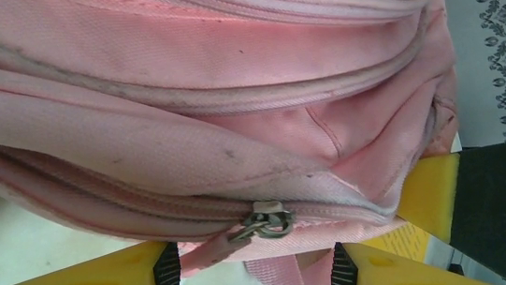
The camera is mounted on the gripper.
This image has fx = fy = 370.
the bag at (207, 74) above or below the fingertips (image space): Above
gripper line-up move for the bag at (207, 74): Left by 0.014 m and up by 0.041 m
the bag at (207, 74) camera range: 0.099 m
